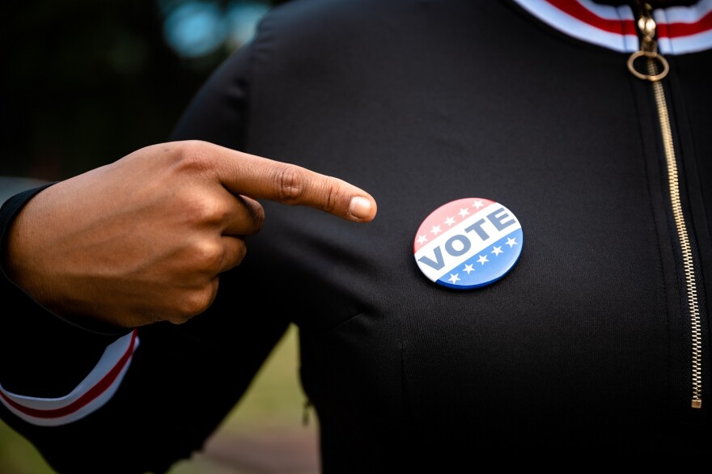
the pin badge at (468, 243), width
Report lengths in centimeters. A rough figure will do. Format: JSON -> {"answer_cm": 6}
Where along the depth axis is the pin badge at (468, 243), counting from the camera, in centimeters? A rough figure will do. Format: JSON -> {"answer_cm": 50}
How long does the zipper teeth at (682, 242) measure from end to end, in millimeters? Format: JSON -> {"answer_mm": 180}
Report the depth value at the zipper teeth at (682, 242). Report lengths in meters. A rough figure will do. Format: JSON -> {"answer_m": 0.49}
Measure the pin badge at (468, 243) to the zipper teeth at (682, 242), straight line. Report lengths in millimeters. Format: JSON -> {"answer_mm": 109}
